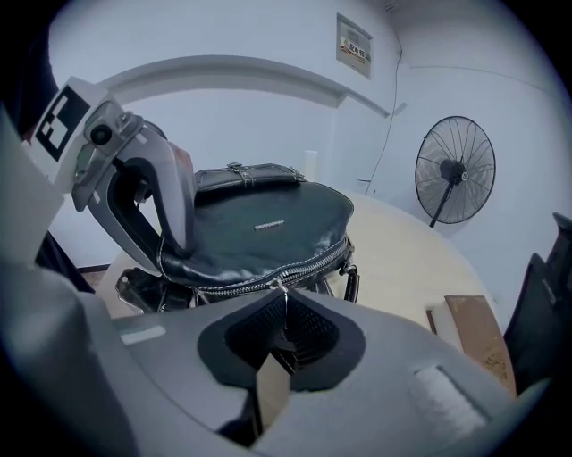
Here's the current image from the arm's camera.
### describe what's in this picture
A wide-angle gripper view shows a dark leather-look bag on a pale table, with another gripper at its left side and a black fan in the background.

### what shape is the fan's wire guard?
The fan's wire guard is round.

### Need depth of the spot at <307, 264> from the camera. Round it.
5 inches

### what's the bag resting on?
a pale table with a curved edge

